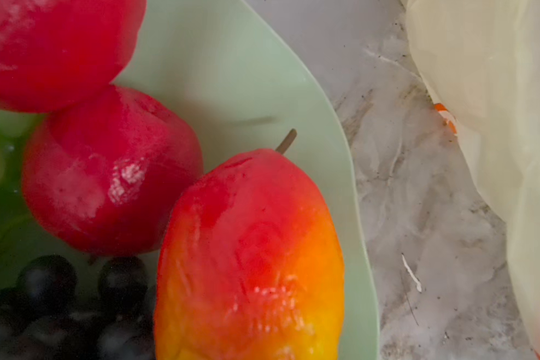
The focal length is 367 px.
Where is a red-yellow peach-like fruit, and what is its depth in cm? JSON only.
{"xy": [250, 321], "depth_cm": 7.4}
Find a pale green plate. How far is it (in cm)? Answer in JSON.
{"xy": [241, 80], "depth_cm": 12.9}
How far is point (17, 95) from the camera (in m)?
0.093
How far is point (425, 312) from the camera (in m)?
0.180
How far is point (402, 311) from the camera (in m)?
0.178
